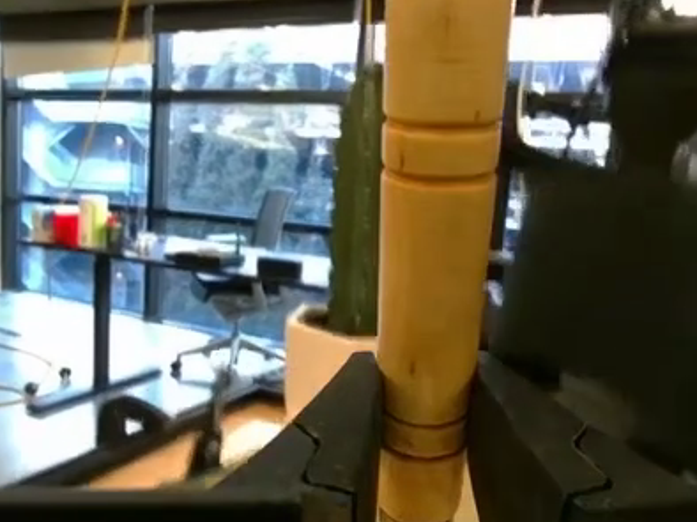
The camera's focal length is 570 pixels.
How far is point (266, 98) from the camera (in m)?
3.611
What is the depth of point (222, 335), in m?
3.843
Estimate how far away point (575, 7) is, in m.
2.918
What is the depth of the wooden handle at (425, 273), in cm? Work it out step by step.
Physical size ≈ 1.7 cm
Endpoints: (378, 272), (484, 276)
Size in pixels = √((484 − 378)² + (276 − 272)²) = 106 px
Depth = focal length × physical size ÷ size in pixels = 570 × 1.7 ÷ 106 = 9.1 cm
